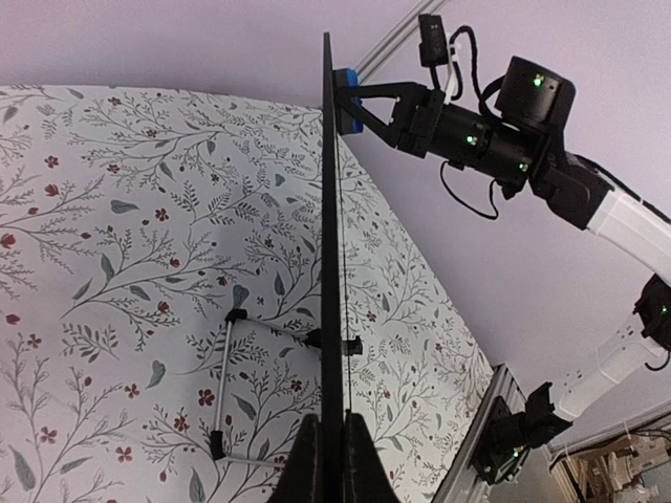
depth of point [190, 376]
(in millimetres)
Roughly 290 millimeters from the viewpoint.
depth of point [373, 184]
(in millimetres)
Roughly 751 millimeters from the viewpoint.
depth of point [199, 422]
(in millimetres)
Roughly 271 millimeters from the viewpoint.
